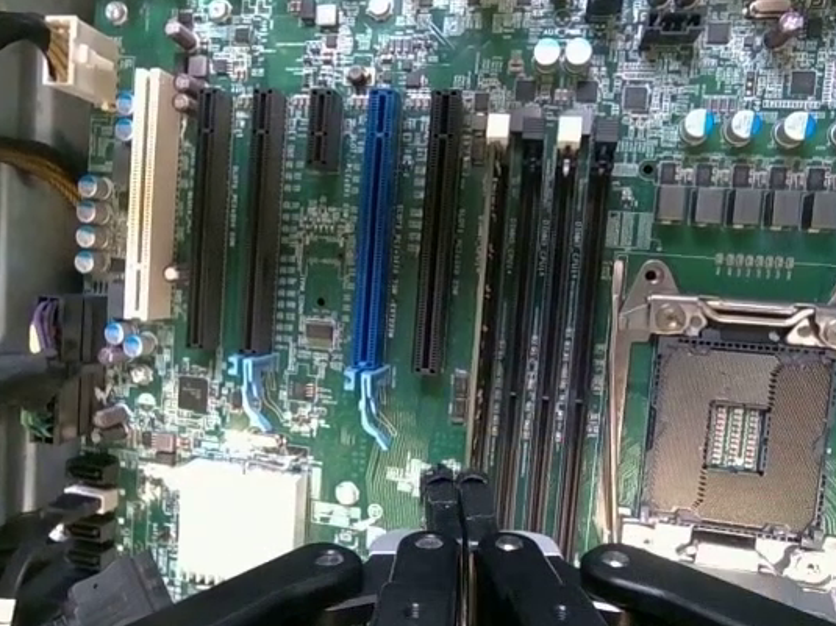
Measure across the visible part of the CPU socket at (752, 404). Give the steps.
Actual span ≈ 8.2 cm
Endpoints: (741, 574), (759, 302)
Span in the image = √((759 - 741)² + (574 - 302)²) = 273 px
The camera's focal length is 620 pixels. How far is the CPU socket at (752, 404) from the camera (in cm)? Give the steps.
Depth = focal length × actual span / span in the image = 620 × 8.2 / 273 = 18.6 cm
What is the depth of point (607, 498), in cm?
19.3
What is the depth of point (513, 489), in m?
0.199
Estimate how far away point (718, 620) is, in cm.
8.5
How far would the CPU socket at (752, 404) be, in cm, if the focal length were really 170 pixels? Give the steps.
Depth = focal length × actual span / span in the image = 170 × 8.2 / 273 = 5.1 cm
